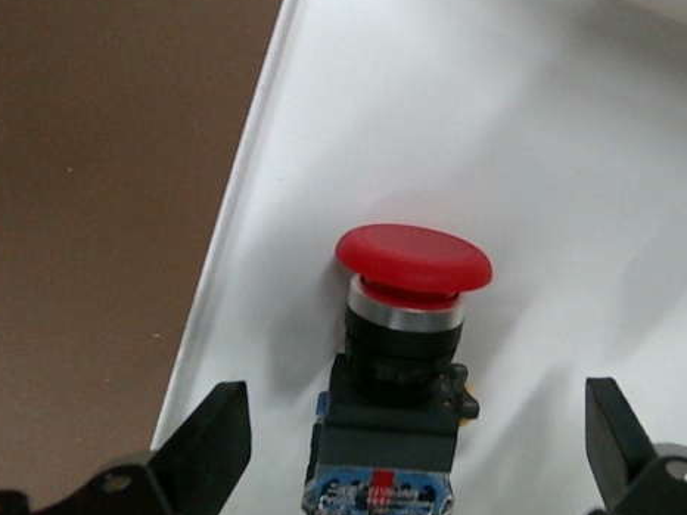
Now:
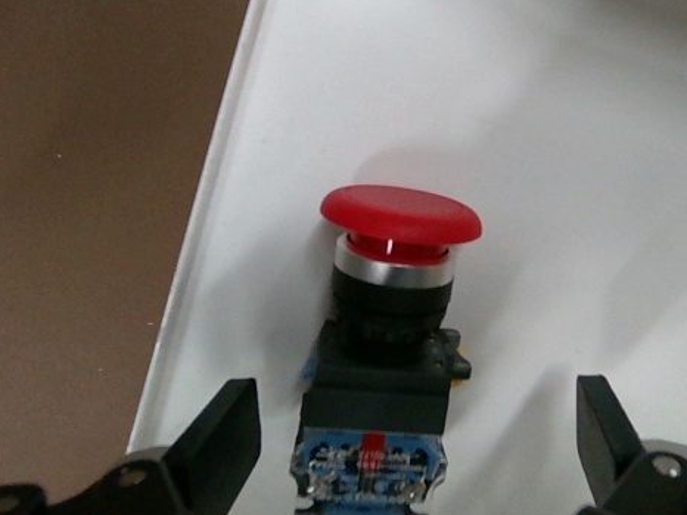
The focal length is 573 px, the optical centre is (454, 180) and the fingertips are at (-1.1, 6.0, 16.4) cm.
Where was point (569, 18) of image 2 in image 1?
[561, 51]
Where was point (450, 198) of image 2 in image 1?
[461, 238]
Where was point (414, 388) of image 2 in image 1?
[423, 428]
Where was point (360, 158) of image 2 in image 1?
[373, 197]
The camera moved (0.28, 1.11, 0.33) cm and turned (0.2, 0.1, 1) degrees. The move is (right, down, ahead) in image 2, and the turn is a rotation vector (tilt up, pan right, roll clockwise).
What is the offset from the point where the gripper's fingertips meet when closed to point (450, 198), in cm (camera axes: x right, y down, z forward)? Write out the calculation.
Match in image 1: (461, 238)
Lens distortion: small
Without the rotation = (461, 238) rotated by (-0.2, -0.1, -1) degrees = (461, 240)
Shift in y = 240 - 198 = 42 px
Pixels from centre = 240 - 180 = 60 px
Depth = (focal length * move down - pixels from centre * move ahead) / shift = (573 * 1.11 - 60 * 0.33) / 42 = (636.03 - 19.8) / 42 = 616.23 / 42 = 14.7 cm
Right of the camera = (x - centre x) * depth / focal length = (450 - 454) * 14.7 / 573 = -0.1 cm
Down from the camera = (y - centre y) * depth / focal length = (198 - 180) * 14.7 / 573 = 0.5 cm
Offset = (right, down, depth) - fingertips = (-0.1, 0.5, 14.7) - (-1.1, 6.0, 16.4) = (1.0, -5.5, -1.7) cm
If I closed now, would that point be between the fingertips? no
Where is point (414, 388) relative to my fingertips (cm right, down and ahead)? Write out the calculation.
Match in image 1: (423, 428)
Lens distortion: small
Without the rotation = (423, 428) rotated by (-0.2, -0.1, -1) degrees = (426, 431)
Shift in y = 431 - 388 = 43 px
Pixels from centre = 431 - 180 = 251 px
Depth = (focal length * move down - pixels from centre * move ahead) / shift = (573 * 1.11 - 251 * 0.33) / 43 = (636.03 - 82.83) / 43 = 553.2 / 43 = 12.9 cm
Right of the camera = (x - centre x) * depth / focal length = (414 - 454) * 12.9 / 573 = -0.9 cm
Down from the camera = (y - centre y) * depth / focal length = (388 - 180) * 12.9 / 573 = 4.7 cm
Offset = (right, down, depth) - fingertips = (-0.9, 4.7, 12.9) - (-1.1, 6.0, 16.4) = (0.2, -1.3, -3.5) cm
If I closed now, would that point be between the fingertips? maybe
